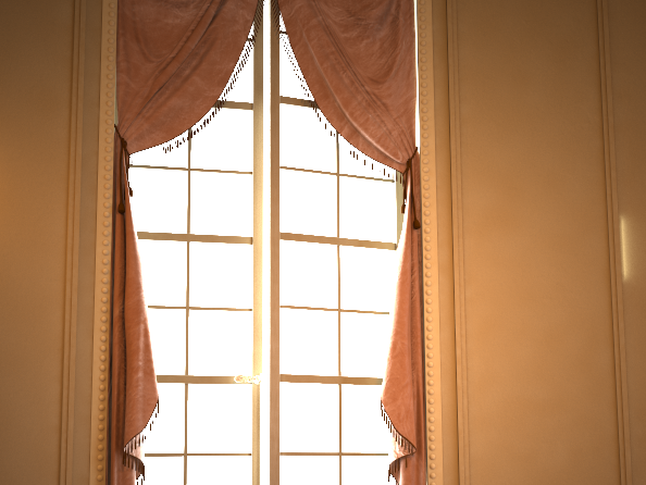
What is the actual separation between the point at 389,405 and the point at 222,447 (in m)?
0.75

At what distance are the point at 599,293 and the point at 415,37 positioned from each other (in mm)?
1460

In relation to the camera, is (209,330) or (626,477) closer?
(626,477)

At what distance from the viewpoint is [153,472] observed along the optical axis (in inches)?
156

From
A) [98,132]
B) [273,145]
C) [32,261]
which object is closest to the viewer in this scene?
[32,261]

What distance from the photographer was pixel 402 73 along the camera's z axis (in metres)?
4.37

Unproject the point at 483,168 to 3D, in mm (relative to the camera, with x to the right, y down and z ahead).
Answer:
(700, -321, 4251)

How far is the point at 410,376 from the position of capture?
155 inches

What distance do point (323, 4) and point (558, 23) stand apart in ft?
3.42

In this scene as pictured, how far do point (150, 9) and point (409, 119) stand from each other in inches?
47.0

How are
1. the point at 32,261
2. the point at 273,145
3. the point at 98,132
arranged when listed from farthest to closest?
the point at 273,145 > the point at 98,132 > the point at 32,261

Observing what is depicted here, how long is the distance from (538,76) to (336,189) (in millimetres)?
1015

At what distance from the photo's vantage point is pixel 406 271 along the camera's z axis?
160 inches

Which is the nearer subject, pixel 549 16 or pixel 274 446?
pixel 274 446

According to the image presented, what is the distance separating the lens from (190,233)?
4.26 meters

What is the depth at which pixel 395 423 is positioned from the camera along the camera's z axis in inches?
153

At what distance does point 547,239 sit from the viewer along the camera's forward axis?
4136mm

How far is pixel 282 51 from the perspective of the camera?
444 cm

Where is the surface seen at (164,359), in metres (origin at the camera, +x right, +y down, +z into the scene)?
(-0.68, 0.50, 4.10)

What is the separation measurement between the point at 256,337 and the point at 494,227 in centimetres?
113

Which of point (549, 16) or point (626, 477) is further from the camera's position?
point (549, 16)

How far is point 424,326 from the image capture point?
4079 millimetres

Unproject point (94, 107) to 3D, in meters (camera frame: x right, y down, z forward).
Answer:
(-0.93, -0.54, 4.02)
